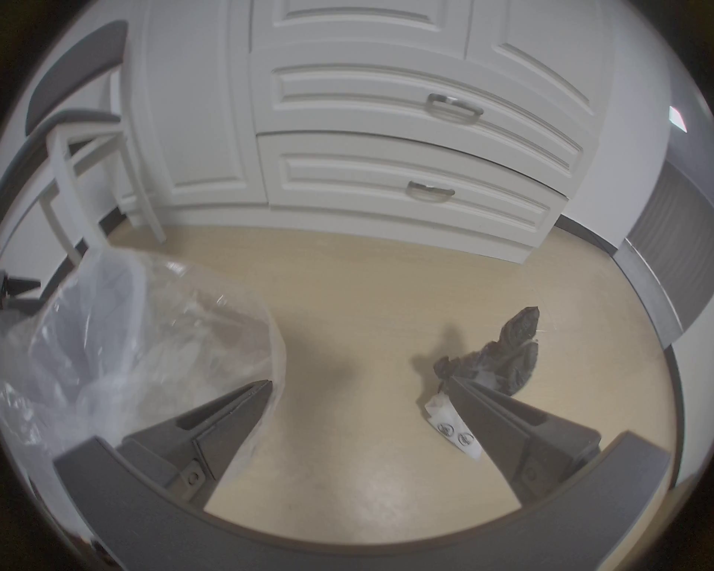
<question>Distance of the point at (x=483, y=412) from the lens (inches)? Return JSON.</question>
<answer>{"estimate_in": 2.5}</answer>
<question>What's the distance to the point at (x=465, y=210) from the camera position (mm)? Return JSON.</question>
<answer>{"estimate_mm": 420}</answer>
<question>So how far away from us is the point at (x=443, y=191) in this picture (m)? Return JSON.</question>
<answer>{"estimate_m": 0.387}</answer>
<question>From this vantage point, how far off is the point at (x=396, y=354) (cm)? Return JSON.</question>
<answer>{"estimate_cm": 31.7}</answer>
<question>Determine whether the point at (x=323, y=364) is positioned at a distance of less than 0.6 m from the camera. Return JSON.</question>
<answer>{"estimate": true}</answer>
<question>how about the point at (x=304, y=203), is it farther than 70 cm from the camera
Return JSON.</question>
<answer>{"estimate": false}</answer>
